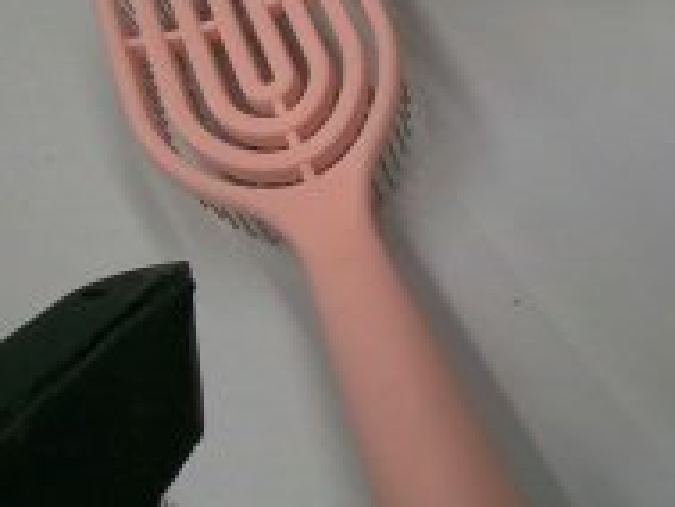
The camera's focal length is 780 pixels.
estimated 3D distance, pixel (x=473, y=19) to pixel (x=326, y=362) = 122 millimetres
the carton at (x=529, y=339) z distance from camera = Carton not found
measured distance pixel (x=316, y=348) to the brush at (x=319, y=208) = 38 millimetres
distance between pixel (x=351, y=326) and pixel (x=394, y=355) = 13 millimetres
